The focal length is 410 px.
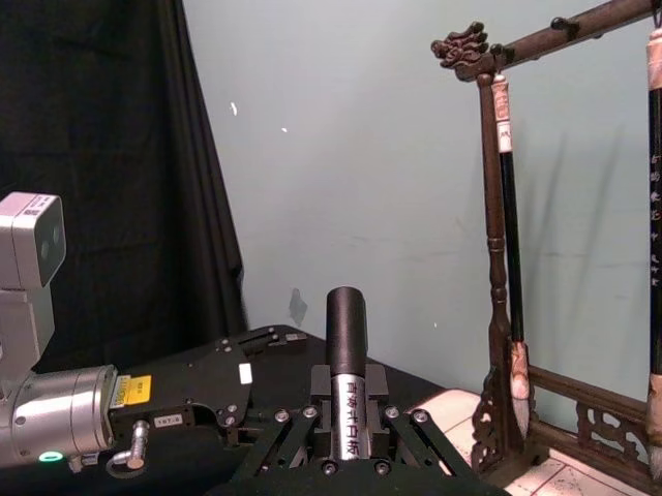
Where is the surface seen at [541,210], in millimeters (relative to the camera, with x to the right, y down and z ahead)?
(213, -40, 410)

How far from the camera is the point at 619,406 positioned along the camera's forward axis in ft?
0.871

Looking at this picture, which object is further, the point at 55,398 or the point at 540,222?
the point at 540,222

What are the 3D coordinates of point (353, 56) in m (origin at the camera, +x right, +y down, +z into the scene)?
(0.029, -0.261, 0.546)

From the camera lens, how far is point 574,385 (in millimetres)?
294

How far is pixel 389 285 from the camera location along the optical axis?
56.4 cm

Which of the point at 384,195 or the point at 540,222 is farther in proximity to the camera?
the point at 384,195

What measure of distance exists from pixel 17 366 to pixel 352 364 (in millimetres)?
209

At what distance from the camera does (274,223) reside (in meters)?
0.773

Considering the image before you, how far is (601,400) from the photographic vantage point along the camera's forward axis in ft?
0.904

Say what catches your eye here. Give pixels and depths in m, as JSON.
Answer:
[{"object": "marker", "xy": [347, 352], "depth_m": 0.162}]

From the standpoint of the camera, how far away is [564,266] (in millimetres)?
399

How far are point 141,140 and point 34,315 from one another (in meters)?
0.680

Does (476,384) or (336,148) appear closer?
(476,384)

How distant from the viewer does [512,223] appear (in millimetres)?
300

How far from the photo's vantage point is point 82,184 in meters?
0.749

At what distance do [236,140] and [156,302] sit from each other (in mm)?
380

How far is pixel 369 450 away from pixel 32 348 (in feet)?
0.681
